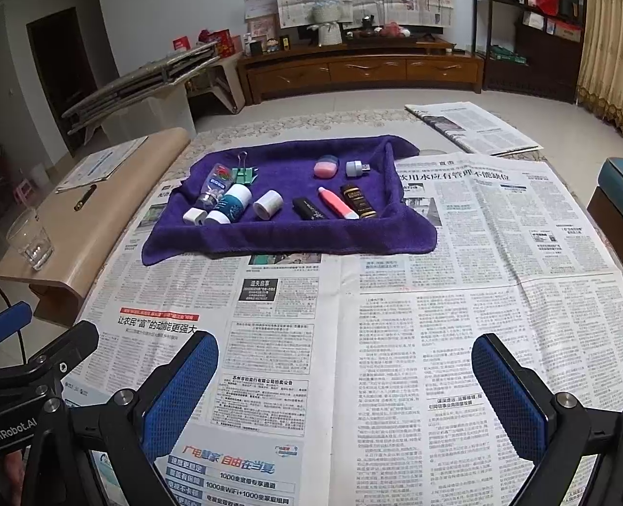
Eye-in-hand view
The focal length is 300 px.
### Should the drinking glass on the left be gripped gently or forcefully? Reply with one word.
Gently

### Where along the depth axis is the point at pixel (x=267, y=203), counting from the camera, in millimetres?
384 mm

### Depth order question: does the purple towel at pixel (x=291, y=243) come after the pink case at pixel (x=326, y=166) going away from the camera? (Y/N)
N

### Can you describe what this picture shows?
A robot's gripper jaws reach over a newspaper-covered table in a living room, where a purple cloth holds an assortment of small items.

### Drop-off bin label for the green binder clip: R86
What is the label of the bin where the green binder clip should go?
The green binder clip should go in the bin labeled R86.

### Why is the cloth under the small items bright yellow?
The cloth under the small items is purple, not yellow.

